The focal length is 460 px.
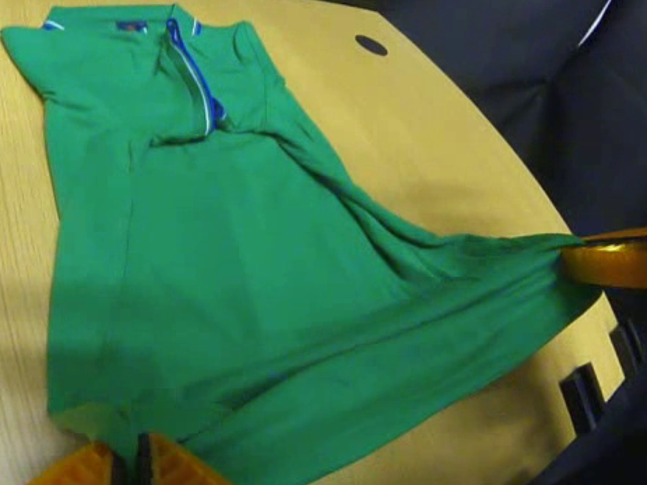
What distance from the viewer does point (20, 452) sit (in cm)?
13.3

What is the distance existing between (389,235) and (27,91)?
25.8cm

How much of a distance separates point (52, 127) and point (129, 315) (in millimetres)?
140

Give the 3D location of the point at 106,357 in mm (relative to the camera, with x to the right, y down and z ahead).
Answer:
(-89, 56, 166)

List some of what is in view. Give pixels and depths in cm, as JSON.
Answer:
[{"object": "green shirt", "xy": [210, 250], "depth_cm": 22.2}]

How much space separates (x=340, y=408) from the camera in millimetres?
199

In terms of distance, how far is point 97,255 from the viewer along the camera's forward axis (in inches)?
7.42

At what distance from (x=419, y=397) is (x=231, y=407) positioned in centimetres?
10.9

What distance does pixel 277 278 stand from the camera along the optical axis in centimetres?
23.3

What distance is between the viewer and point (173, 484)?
0.094m

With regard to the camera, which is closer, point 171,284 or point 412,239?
point 171,284

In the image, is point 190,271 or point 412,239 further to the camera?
point 412,239

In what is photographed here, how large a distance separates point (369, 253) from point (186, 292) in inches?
4.82

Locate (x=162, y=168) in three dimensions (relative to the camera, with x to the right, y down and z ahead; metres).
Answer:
(-0.088, -0.049, 0.237)

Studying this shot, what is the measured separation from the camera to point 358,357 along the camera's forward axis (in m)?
0.216

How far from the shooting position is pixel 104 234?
0.642ft

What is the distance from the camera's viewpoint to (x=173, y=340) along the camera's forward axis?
0.611 ft
